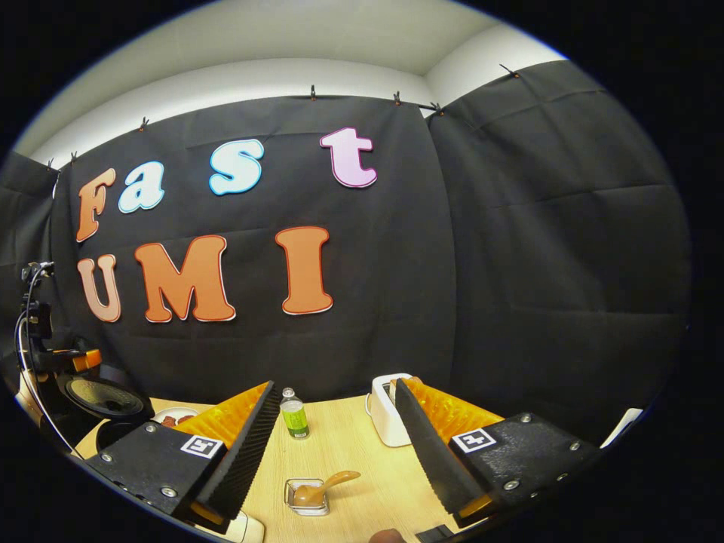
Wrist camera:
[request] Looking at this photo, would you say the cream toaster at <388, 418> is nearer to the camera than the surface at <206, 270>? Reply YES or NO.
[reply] YES
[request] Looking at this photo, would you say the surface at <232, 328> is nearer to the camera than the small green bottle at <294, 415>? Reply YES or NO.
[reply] NO
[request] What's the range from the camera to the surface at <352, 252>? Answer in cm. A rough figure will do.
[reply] Estimated at 78cm.
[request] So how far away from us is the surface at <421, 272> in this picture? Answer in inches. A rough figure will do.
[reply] It's about 34in away.
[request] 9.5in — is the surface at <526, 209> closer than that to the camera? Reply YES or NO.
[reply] NO
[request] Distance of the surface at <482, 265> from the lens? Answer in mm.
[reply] The surface at <482, 265> sits about 767mm away.
